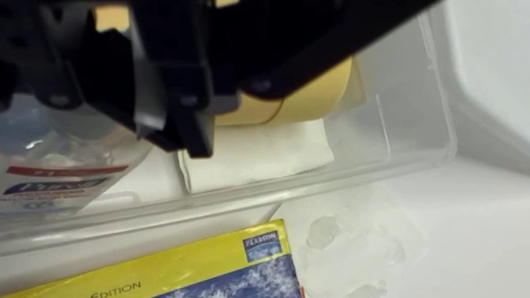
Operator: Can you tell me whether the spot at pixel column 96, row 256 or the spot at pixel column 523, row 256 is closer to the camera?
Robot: Between the spot at pixel column 96, row 256 and the spot at pixel column 523, row 256, the one that comes first in depth is the spot at pixel column 96, row 256.
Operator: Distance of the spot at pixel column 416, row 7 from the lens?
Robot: The spot at pixel column 416, row 7 has a depth from the camera of 9.6 cm.
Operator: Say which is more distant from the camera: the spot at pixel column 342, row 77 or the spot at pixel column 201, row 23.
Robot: Of the spot at pixel column 342, row 77 and the spot at pixel column 201, row 23, the camera is farther from the spot at pixel column 342, row 77.
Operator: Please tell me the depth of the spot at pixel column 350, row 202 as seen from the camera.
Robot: From the lens, the spot at pixel column 350, row 202 is about 42.1 cm away.
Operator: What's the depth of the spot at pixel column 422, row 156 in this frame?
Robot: Measured from the camera, the spot at pixel column 422, row 156 is 33.0 cm away.
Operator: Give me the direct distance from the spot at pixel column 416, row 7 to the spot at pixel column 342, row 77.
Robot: A string stretched from the spot at pixel column 416, row 7 to the spot at pixel column 342, row 77 would measure 25.3 cm.
